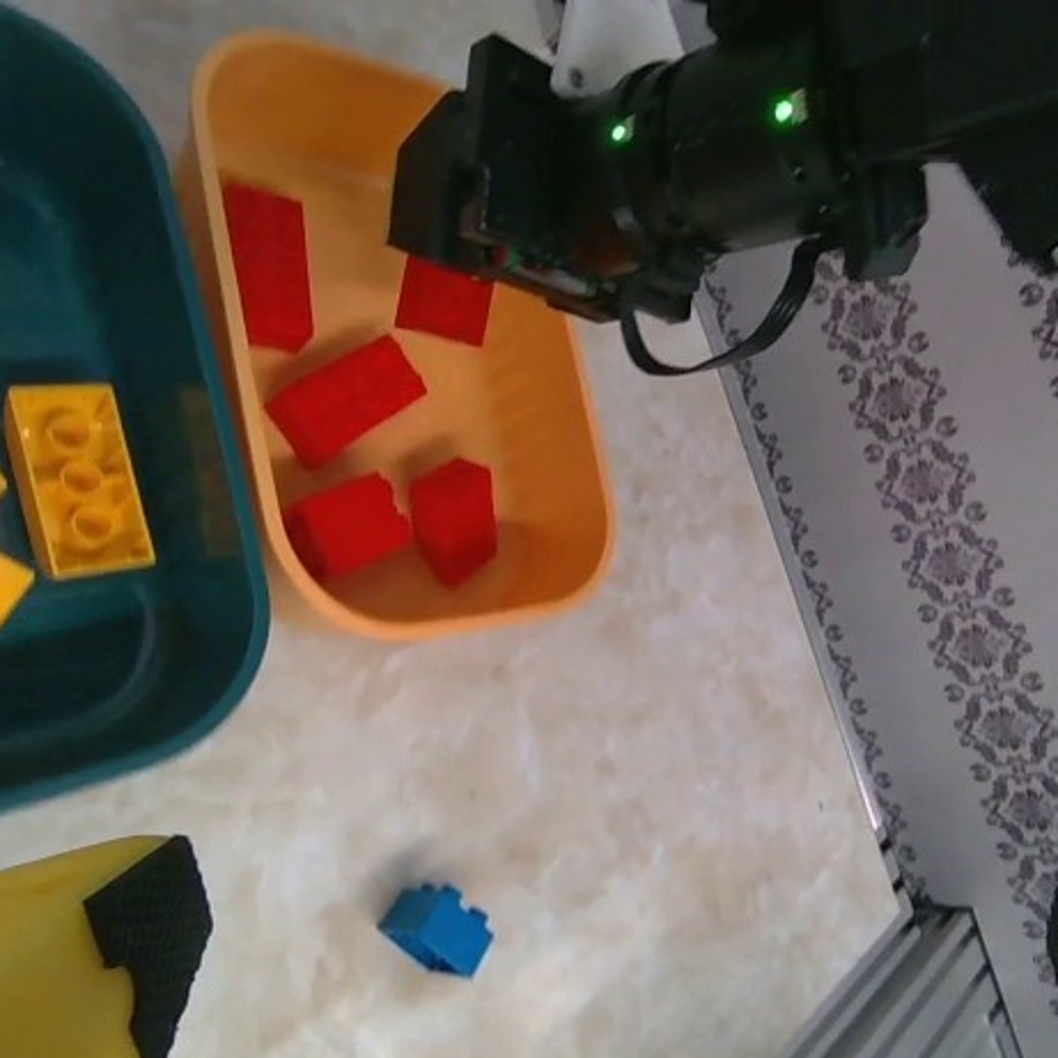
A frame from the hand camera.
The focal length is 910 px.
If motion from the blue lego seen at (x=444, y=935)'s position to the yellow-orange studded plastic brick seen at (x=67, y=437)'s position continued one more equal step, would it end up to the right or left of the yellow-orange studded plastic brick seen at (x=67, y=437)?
left
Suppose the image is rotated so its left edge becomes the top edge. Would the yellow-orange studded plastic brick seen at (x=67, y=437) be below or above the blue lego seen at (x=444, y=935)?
above
